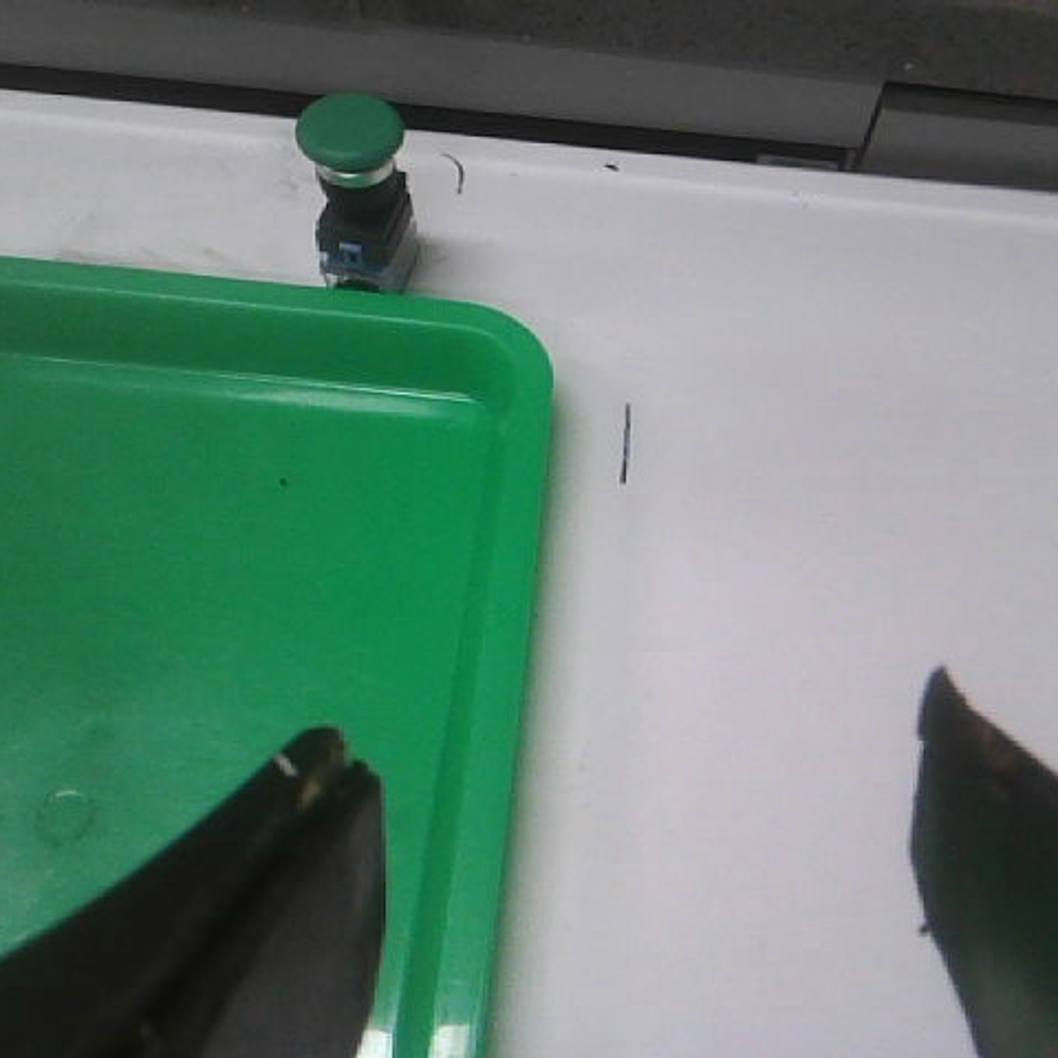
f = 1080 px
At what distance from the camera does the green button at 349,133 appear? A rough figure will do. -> 39 cm.
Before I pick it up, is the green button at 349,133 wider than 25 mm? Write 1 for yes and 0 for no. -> 1
